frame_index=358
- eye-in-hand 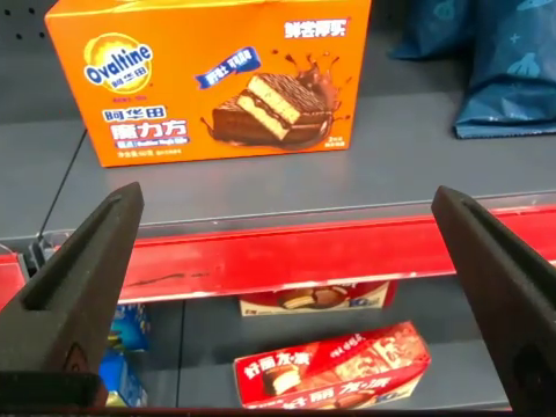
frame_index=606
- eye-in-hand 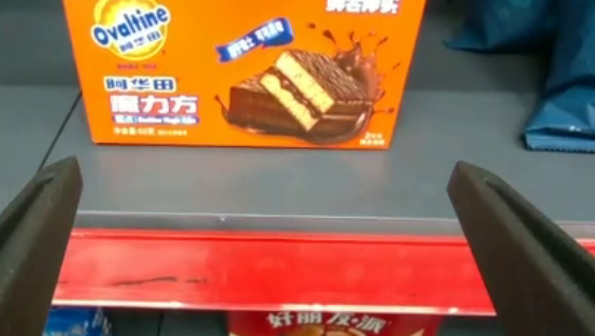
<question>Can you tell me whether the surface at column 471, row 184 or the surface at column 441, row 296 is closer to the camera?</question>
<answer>The surface at column 471, row 184.</answer>
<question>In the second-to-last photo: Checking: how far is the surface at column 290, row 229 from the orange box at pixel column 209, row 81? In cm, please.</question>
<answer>10.0 cm.</answer>
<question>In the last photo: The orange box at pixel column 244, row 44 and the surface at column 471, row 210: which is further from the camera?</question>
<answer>The orange box at pixel column 244, row 44.</answer>
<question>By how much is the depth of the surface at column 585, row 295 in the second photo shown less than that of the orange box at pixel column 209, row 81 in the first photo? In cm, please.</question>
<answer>13.4 cm.</answer>
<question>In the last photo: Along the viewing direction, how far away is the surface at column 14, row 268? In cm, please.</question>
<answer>7.9 cm.</answer>
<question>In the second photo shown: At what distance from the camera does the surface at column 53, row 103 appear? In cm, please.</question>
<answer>30.7 cm.</answer>
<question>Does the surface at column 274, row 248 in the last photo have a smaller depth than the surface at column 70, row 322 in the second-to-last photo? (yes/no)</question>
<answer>No.</answer>
